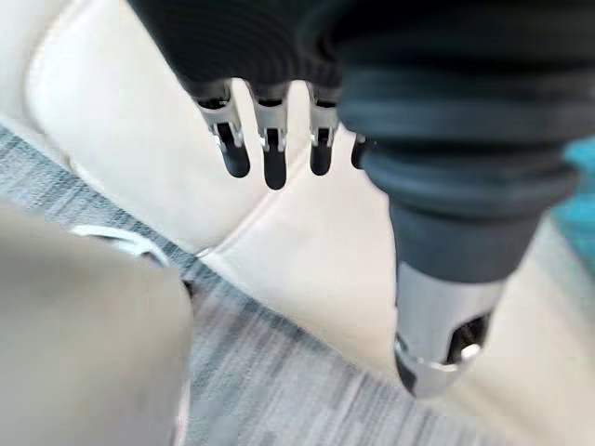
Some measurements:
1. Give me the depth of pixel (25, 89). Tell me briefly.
23.3 cm.
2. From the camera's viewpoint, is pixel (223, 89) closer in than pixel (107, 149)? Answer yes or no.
Yes
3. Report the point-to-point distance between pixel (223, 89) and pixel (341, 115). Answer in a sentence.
I get 5.6 cm.
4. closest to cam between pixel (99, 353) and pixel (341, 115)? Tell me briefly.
Pixel (341, 115), it seems.
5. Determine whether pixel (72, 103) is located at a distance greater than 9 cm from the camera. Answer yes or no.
Yes
